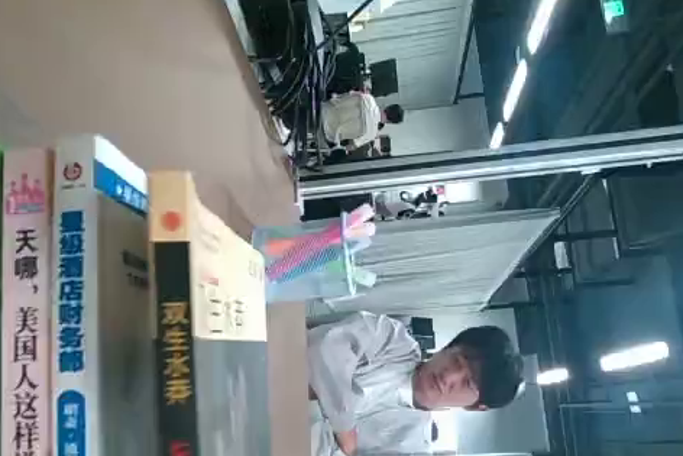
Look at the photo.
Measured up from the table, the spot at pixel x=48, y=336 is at 30 mm.
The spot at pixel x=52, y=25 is 0 mm above the table.
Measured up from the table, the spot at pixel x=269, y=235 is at 16 mm.
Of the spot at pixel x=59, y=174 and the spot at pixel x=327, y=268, the spot at pixel x=59, y=174 is lower.
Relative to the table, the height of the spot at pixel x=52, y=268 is 31 mm.
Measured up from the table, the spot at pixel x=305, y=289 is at 48 mm.
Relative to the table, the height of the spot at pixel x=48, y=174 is 30 mm.
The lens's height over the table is 131 mm.
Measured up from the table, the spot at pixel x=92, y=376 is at 44 mm.
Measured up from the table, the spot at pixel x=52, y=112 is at 0 mm.
